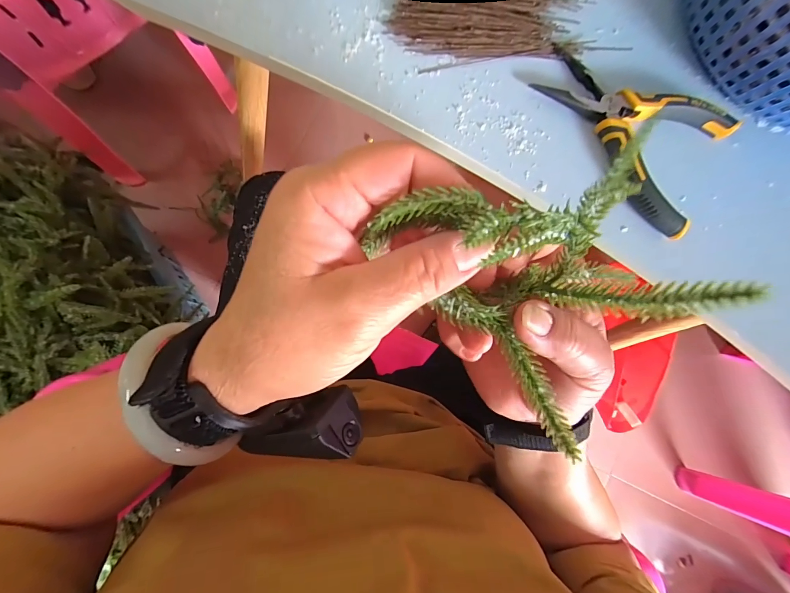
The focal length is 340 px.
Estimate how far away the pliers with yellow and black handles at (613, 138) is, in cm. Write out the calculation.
Endpoints: (553, 45), (730, 135)
True span ~ 14.6 cm
Span in pixels = sqrt((730 - 553)**2 + (135 - 45)**2) = 199 px
Distance = focal length * true span / span in pixels = 340 * 14.6 / 199 = 24.9 cm
